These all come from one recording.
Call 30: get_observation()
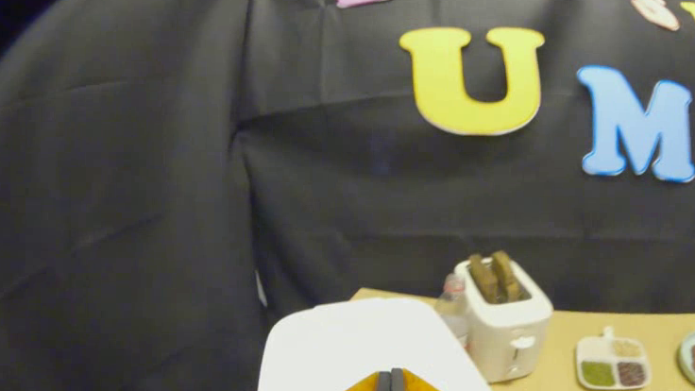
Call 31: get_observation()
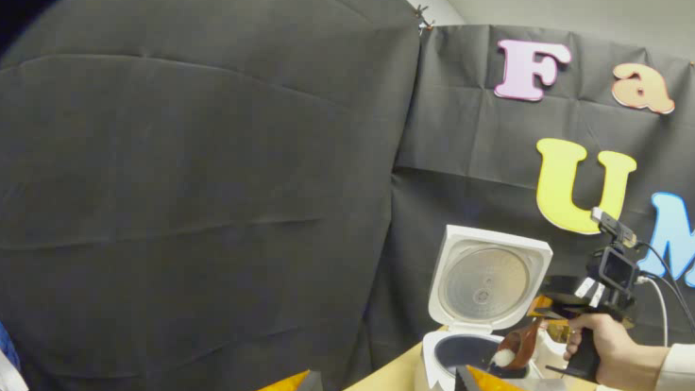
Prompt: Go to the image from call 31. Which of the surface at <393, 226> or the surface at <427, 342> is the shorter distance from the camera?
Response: The surface at <427, 342>.

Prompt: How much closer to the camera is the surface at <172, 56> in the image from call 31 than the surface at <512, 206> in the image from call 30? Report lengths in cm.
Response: 14.8 centimetres.

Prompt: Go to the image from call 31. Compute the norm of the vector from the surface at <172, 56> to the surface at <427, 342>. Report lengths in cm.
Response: Approx. 96.1 centimetres.

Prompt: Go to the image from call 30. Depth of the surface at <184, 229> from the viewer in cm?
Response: Approx. 77.2 centimetres.

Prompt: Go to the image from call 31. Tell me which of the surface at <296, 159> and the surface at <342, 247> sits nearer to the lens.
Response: The surface at <296, 159>.

